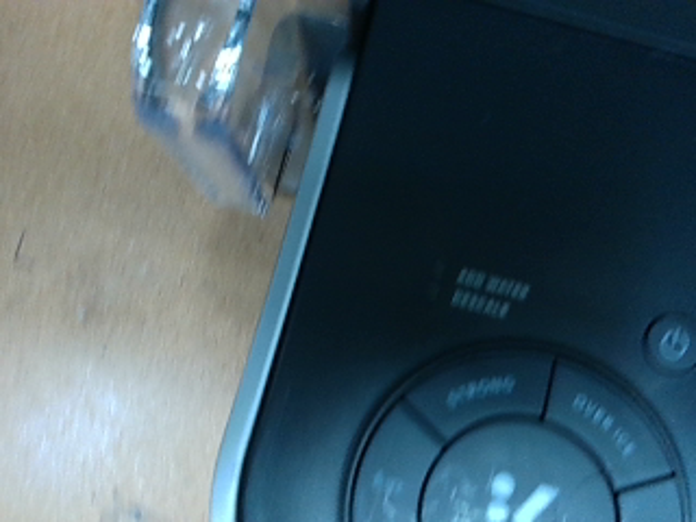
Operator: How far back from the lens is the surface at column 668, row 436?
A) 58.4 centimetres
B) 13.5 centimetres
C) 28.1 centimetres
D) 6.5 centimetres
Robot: B) 13.5 centimetres
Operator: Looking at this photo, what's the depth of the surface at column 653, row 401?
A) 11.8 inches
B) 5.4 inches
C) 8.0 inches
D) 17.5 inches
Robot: B) 5.4 inches
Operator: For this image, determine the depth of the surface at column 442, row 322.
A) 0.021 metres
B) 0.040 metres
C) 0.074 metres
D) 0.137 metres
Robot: D) 0.137 metres
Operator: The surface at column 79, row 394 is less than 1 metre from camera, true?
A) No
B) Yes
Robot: B) Yes
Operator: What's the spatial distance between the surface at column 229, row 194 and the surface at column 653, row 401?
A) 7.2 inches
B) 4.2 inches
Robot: A) 7.2 inches
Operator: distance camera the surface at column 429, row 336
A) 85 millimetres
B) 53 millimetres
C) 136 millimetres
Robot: C) 136 millimetres
